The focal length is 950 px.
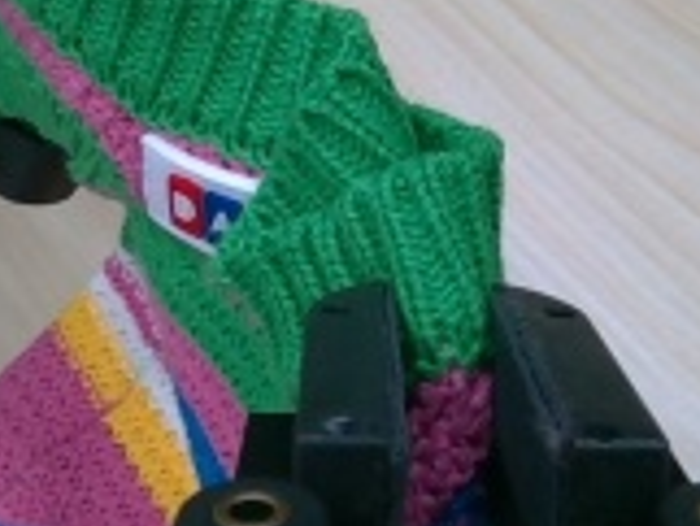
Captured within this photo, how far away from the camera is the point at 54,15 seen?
135mm

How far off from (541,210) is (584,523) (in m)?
0.206

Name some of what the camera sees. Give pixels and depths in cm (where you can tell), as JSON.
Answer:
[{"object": "white label", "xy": [197, 202]}, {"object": "collar", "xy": [293, 76], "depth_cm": 12.4}]

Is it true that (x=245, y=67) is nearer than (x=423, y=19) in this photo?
Yes

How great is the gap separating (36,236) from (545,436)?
0.761 feet

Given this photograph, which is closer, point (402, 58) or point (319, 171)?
point (319, 171)

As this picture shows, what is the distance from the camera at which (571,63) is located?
302mm

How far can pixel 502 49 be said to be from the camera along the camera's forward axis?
0.307 metres

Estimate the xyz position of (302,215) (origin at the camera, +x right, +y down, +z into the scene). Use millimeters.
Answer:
(-6, -6, 116)

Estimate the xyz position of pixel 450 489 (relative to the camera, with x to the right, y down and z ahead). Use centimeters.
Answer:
(1.0, 2.3, 9.5)

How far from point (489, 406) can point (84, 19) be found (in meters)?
0.079

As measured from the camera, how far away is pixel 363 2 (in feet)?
1.058

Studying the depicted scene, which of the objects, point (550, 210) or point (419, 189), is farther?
point (550, 210)

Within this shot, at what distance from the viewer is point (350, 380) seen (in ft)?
0.274

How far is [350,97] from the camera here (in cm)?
11.7

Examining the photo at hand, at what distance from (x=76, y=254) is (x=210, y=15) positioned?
0.165 metres

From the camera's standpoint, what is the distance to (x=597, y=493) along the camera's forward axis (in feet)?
0.241

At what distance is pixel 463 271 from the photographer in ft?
0.350
